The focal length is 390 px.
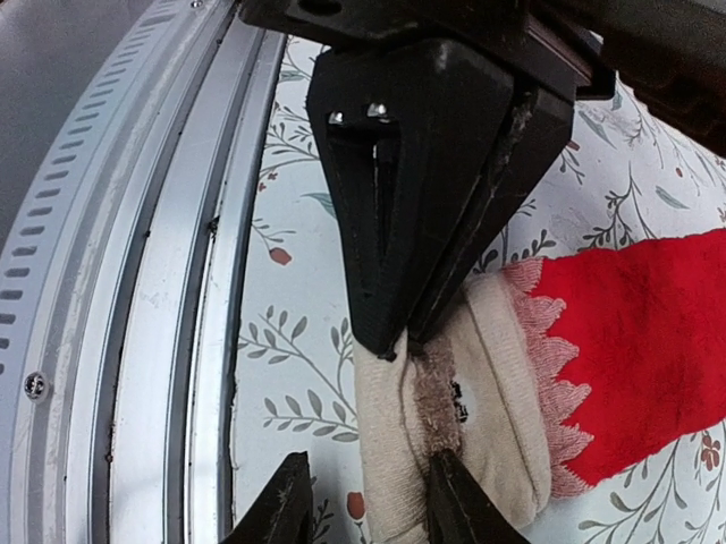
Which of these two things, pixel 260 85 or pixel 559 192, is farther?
pixel 260 85

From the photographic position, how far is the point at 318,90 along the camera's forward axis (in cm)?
10.5

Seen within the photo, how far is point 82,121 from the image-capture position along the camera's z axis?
169 millimetres

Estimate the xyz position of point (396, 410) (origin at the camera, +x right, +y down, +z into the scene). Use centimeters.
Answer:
(0.8, 3.6, 9.3)

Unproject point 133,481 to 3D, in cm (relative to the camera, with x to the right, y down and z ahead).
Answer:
(-7.4, 6.8, 9.6)

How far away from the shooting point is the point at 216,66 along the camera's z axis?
0.635ft

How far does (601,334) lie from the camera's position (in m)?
0.108

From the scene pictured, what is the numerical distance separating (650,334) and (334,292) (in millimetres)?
115

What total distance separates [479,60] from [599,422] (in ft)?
0.348

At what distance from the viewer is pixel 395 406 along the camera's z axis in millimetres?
94

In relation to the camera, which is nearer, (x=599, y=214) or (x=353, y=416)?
(x=353, y=416)

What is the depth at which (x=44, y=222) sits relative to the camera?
0.137m

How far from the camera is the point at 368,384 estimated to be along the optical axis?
0.101 metres

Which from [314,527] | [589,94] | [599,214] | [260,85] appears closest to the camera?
[314,527]

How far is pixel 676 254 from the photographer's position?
0.418 feet

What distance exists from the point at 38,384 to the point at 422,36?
15.9 cm

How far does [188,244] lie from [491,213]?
10.9 centimetres

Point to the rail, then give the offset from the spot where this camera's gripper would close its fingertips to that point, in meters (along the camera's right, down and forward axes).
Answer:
(160, 341), offset (-0.071, -0.027, 0.025)
